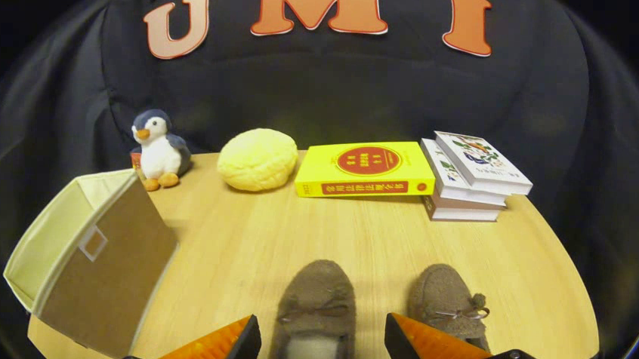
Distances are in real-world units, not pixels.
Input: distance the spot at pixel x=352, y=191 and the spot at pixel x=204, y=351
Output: That's roughly 40.9 cm.
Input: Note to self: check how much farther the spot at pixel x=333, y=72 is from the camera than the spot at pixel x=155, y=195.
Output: The gap is 10.9 cm.
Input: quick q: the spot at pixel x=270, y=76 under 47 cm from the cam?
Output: no
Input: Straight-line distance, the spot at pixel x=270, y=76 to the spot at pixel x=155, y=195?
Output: 47.3 cm
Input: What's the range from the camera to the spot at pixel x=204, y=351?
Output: Maybe 8.0 cm.
